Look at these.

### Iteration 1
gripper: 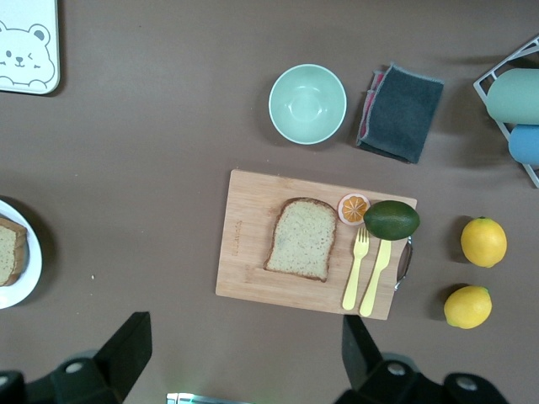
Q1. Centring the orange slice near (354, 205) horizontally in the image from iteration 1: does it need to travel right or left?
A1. left

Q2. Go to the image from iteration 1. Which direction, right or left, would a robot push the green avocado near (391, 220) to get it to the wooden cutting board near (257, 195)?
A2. left


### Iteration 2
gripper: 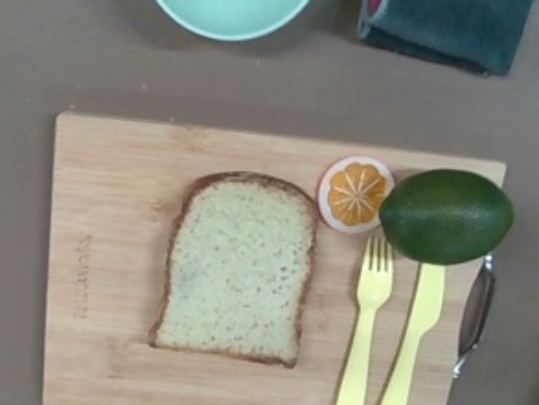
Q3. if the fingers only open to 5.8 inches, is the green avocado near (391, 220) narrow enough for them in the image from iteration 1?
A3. yes

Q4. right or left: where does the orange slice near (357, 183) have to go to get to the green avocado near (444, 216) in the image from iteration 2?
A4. right

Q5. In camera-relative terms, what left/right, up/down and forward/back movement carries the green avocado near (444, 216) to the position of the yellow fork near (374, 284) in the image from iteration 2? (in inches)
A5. 1.1 inches left / 1.8 inches down / 2.6 inches forward

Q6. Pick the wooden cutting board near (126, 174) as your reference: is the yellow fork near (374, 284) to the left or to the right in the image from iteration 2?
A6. right

